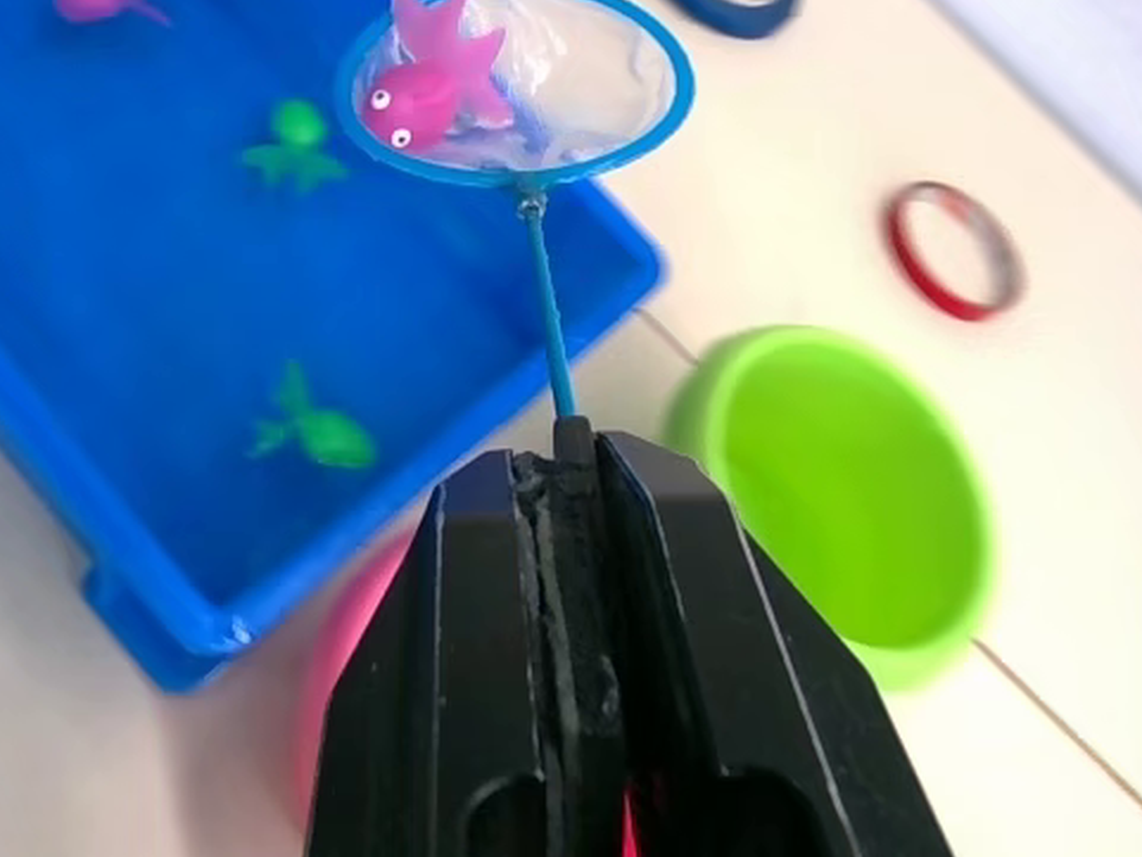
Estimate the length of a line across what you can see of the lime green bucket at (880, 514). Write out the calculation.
Actual size ≈ 12.4 cm
Edges: (729, 342), (978, 626)
Apparent size = √((978 - 729)² + (626 - 342)²) = 378 px
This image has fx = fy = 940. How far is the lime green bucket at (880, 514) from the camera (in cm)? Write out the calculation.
Depth = focal length × actual size / apparent size = 940 × 12.4 / 378 = 30.8 cm
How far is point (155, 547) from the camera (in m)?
0.22
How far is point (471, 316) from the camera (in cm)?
34.7
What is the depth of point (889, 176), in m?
0.52
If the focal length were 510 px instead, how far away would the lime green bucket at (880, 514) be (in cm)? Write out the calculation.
Depth = focal length × actual size / apparent size = 510 × 12.4 / 378 = 16.7 cm
